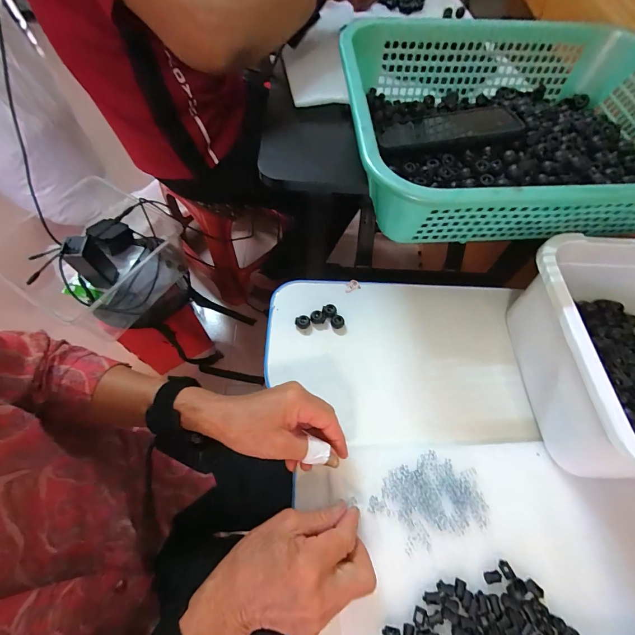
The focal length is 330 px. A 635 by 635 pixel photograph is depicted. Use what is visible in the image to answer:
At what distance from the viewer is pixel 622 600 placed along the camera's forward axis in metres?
0.30

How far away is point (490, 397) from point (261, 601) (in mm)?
315

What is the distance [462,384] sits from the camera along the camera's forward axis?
0.40 m

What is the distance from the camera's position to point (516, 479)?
340 mm

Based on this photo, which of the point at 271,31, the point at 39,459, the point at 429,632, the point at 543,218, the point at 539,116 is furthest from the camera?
the point at 271,31

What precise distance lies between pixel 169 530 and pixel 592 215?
592 millimetres

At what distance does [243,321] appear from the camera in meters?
1.16

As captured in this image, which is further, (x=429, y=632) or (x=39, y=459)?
(x=429, y=632)

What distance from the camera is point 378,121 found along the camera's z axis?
0.43 metres

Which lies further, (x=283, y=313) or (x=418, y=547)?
(x=283, y=313)

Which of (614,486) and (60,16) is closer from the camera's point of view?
(614,486)

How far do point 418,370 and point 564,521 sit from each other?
19.9 centimetres

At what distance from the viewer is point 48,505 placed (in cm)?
26.0

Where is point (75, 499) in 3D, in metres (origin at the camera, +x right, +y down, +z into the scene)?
(-0.210, 0.158, 0.282)

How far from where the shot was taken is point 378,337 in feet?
1.38

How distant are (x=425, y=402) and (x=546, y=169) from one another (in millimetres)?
289

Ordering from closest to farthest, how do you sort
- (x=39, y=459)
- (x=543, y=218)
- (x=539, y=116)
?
1. (x=39, y=459)
2. (x=543, y=218)
3. (x=539, y=116)

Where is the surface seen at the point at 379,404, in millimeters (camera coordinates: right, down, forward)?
(73, 102, 382)

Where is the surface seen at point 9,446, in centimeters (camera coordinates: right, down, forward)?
(-22.2, 9.3, 23.5)

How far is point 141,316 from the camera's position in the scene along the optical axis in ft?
2.53

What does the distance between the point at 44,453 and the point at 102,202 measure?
121.0 cm

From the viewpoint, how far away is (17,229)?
1678 millimetres

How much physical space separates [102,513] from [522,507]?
0.41 meters
